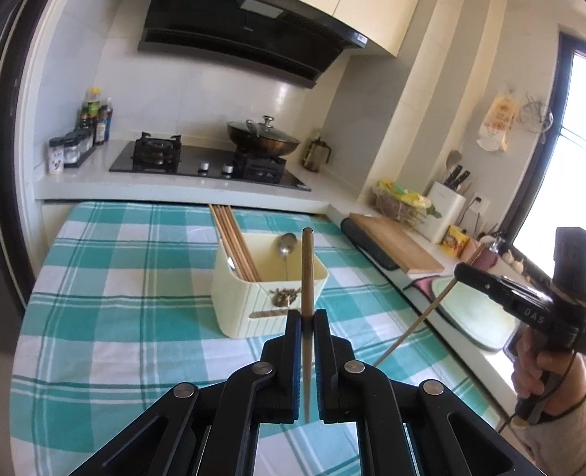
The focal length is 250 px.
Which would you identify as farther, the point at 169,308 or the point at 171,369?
the point at 169,308

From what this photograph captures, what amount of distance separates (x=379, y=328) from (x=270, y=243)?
300mm

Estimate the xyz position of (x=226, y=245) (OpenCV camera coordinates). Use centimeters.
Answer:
(-10.6, 1.1, 39.5)

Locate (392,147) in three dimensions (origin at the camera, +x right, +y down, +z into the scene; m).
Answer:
(0.443, -0.415, 1.043)

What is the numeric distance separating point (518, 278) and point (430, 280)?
55.9 centimetres

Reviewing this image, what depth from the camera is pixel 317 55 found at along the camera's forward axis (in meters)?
0.972

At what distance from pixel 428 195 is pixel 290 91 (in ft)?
2.865

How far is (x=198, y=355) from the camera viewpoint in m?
0.332

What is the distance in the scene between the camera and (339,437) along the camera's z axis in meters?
0.272

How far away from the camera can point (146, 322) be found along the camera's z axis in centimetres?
34.3

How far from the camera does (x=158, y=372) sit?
0.921ft

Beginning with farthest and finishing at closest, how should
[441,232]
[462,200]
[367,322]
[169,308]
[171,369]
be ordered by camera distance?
[441,232]
[462,200]
[367,322]
[169,308]
[171,369]

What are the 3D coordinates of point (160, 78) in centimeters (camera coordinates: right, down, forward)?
(-61.2, -74.0, 88.6)

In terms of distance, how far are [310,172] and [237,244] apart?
0.987 meters

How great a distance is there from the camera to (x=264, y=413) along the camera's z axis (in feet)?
0.206

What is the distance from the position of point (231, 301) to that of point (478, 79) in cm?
134.1

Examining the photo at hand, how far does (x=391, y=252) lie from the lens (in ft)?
2.271

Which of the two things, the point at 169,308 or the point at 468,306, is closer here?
the point at 169,308

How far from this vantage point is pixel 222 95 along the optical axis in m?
1.069

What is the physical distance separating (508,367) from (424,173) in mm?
881

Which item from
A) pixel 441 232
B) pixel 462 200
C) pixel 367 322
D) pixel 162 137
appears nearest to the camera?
pixel 367 322

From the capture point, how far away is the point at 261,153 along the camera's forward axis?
95.2 centimetres

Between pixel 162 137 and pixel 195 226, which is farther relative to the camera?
pixel 162 137
